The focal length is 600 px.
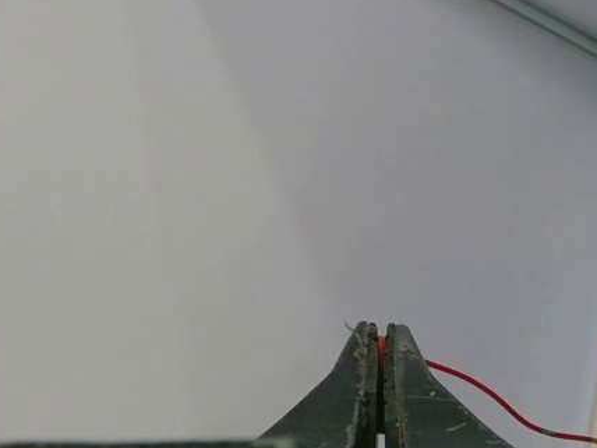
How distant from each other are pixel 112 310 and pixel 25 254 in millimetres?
110

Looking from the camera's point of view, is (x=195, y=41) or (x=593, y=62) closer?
(x=195, y=41)

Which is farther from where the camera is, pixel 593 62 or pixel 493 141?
pixel 593 62

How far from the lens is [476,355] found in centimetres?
81.0

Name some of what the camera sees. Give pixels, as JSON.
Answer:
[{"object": "red cable", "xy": [509, 409]}]

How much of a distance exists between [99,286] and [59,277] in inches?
1.70

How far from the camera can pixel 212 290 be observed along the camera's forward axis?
2.460 ft

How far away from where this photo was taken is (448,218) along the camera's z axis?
0.84 m

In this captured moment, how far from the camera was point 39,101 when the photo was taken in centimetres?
75.4

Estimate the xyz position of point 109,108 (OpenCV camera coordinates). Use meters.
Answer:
(-0.223, -0.137, 0.770)

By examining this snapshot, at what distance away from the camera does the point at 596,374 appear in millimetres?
830

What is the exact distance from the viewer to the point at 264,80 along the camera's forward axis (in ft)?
2.71

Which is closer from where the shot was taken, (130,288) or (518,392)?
(130,288)

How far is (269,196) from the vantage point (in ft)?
2.60

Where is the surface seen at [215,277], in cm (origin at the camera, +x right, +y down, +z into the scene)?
(-9.8, 6.6, 75.4)

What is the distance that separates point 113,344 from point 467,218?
49.6 cm

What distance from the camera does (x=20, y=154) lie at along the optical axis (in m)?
0.73

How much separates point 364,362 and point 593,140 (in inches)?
37.96
